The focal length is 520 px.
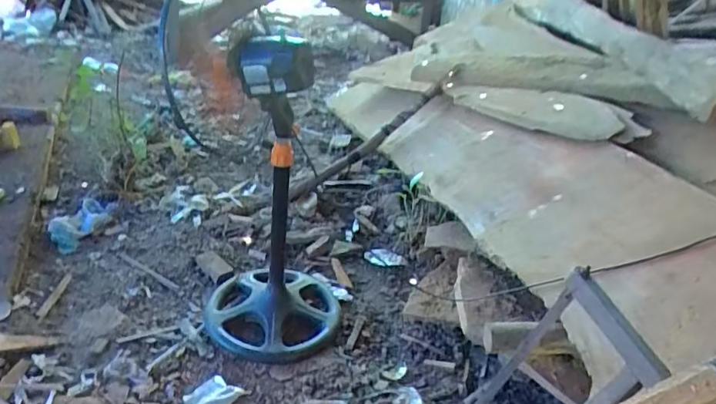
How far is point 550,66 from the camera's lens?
2.41 meters

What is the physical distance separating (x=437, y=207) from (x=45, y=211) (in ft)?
4.81

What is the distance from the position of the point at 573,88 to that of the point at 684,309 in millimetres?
1263

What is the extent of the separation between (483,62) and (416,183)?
830 millimetres

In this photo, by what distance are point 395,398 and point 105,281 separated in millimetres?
994

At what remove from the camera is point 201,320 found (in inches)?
59.62

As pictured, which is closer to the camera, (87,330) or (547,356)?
(547,356)

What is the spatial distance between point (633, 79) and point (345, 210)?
1.26 meters

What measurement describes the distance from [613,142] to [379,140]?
39.42 inches

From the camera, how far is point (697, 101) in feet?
5.07

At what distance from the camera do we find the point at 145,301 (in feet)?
5.23

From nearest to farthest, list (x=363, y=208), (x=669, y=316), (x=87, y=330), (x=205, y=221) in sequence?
1. (x=669, y=316)
2. (x=87, y=330)
3. (x=205, y=221)
4. (x=363, y=208)

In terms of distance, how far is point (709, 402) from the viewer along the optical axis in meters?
0.44

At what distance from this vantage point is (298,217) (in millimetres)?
2088

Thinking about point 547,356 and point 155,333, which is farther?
point 155,333

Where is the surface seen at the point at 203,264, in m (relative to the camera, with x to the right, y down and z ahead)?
(-0.513, 0.206, 1.740)

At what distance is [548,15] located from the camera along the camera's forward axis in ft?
8.60

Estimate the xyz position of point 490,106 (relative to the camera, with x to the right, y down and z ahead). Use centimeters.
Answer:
(52.7, -37.7, 207.9)

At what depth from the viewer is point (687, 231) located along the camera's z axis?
3.961ft

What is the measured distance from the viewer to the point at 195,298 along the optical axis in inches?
63.62

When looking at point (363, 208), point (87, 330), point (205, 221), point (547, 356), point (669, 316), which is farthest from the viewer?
point (363, 208)

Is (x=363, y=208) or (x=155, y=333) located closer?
(x=155, y=333)

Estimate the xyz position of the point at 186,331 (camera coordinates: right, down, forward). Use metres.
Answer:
(-0.482, 0.365, 1.474)
